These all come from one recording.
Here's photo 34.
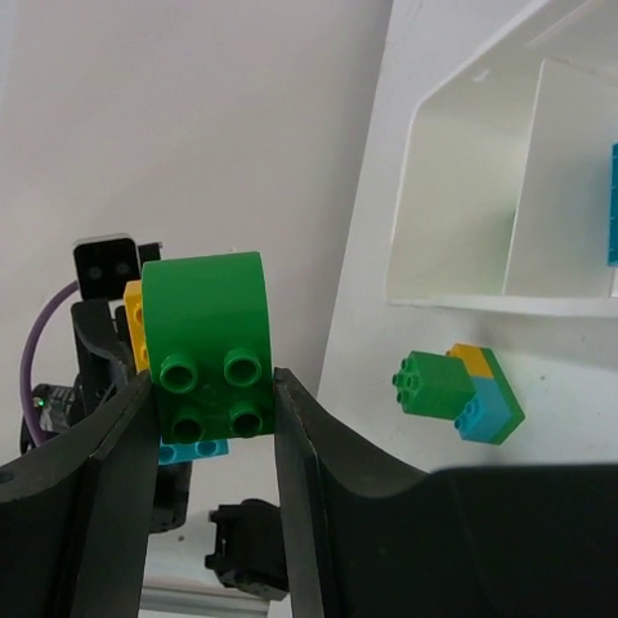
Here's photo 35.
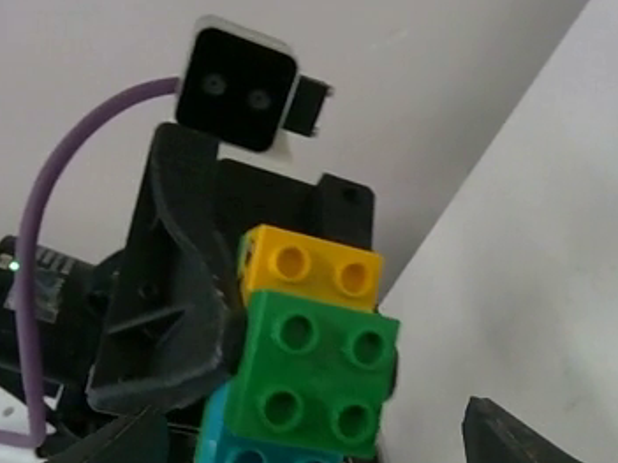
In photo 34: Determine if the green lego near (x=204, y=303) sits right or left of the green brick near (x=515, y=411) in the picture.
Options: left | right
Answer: left
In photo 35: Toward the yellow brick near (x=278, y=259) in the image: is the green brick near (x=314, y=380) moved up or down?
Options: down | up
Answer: up
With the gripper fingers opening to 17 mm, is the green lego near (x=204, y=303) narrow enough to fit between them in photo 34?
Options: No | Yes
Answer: No
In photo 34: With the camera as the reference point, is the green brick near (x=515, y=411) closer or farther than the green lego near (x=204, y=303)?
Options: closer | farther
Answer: farther
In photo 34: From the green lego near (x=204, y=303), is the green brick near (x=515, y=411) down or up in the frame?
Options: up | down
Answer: down
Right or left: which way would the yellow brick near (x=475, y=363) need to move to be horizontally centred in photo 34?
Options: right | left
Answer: left
